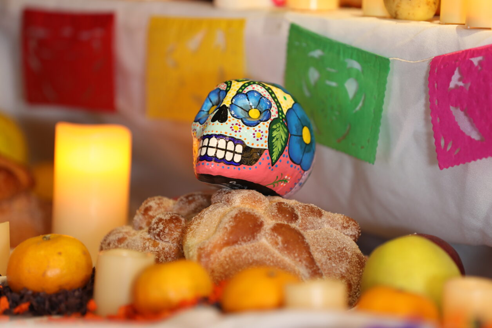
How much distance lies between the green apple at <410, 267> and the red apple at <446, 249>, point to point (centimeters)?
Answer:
about 6.5cm
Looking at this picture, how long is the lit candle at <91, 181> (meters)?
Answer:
about 0.138m
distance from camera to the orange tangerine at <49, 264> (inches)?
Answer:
about 23.6in
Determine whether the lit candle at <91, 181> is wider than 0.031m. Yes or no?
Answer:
yes
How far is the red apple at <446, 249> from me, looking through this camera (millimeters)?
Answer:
about 630mm
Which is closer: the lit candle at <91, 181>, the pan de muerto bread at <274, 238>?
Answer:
the pan de muerto bread
